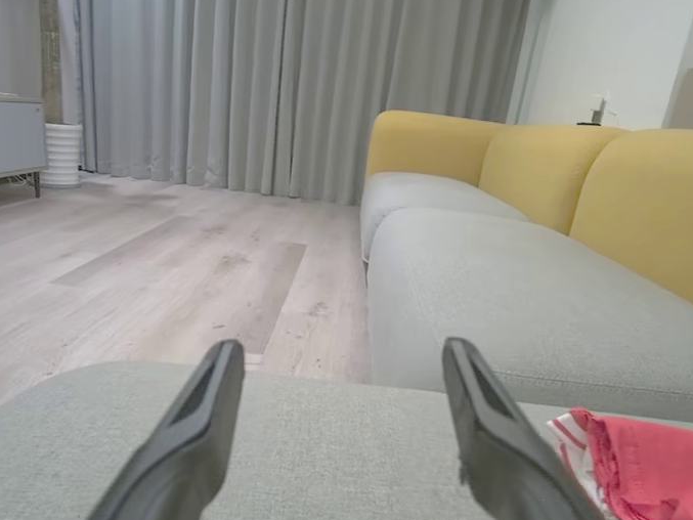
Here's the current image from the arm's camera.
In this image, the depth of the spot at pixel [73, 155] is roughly 9.6 ft.
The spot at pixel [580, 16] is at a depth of 8.4 ft.
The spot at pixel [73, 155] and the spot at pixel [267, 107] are 4.2 ft apart.
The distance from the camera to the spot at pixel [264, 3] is 11.1 ft.
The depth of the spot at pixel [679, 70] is 5.5 ft.
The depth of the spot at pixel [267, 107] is 11.6 ft.
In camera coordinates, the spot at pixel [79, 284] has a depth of 5.1 ft.
